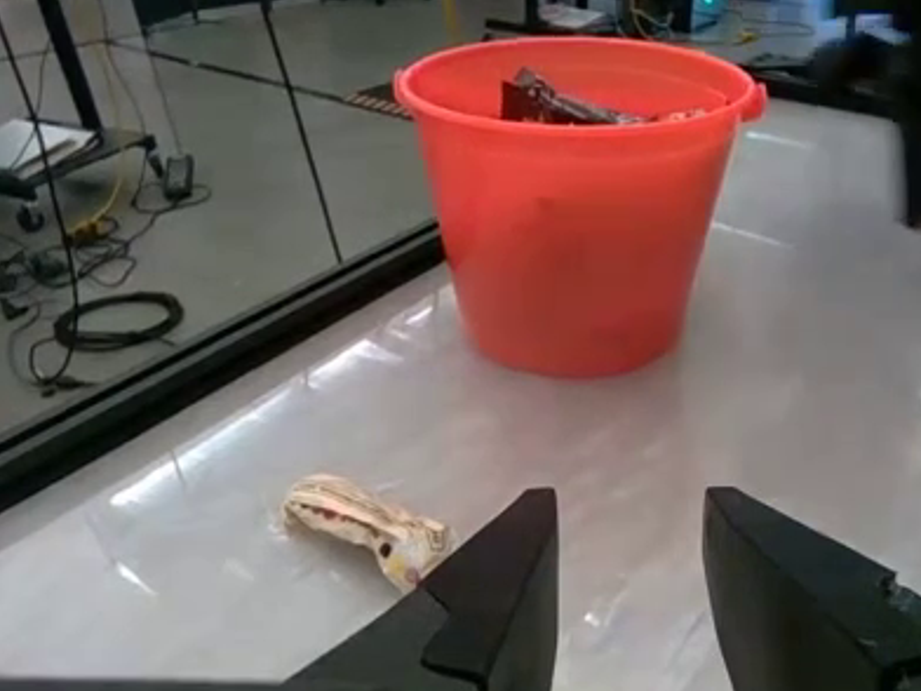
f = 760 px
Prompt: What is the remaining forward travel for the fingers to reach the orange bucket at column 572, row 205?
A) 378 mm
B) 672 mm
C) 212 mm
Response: C)

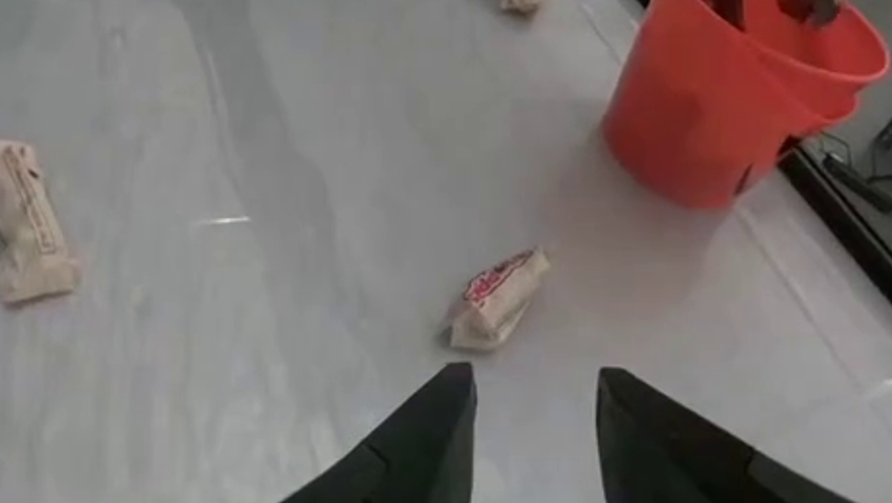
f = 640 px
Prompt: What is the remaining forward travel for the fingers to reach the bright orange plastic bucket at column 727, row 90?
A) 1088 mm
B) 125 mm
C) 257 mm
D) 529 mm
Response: C)

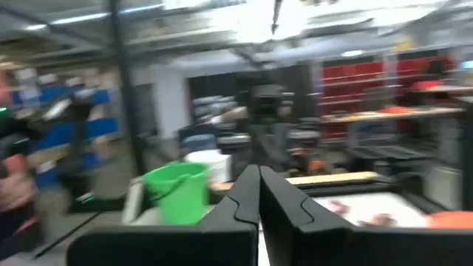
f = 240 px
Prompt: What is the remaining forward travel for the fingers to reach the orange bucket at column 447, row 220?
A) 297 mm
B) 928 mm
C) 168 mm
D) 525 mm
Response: C)

